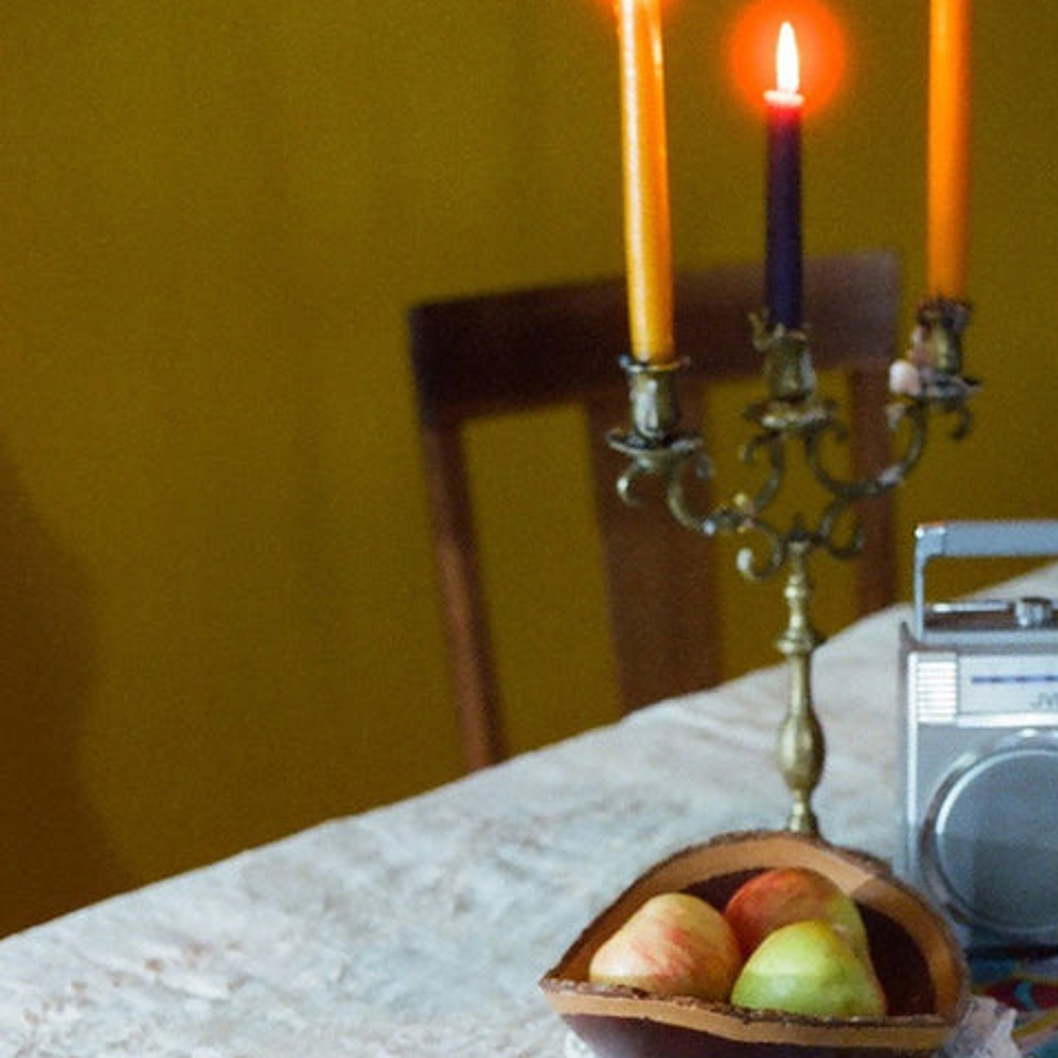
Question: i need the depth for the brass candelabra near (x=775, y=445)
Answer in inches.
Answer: Somewhere near 82.4 in.

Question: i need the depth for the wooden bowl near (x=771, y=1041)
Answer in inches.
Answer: Somewhere near 70.5 in.

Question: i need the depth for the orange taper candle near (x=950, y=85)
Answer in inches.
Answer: Somewhere near 81.1 in.

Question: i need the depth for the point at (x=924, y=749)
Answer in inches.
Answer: Somewhere near 79.6 in.

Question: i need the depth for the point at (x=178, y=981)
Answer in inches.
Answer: Somewhere near 81.1 in.

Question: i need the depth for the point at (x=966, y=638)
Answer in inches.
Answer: Somewhere near 79.7 in.

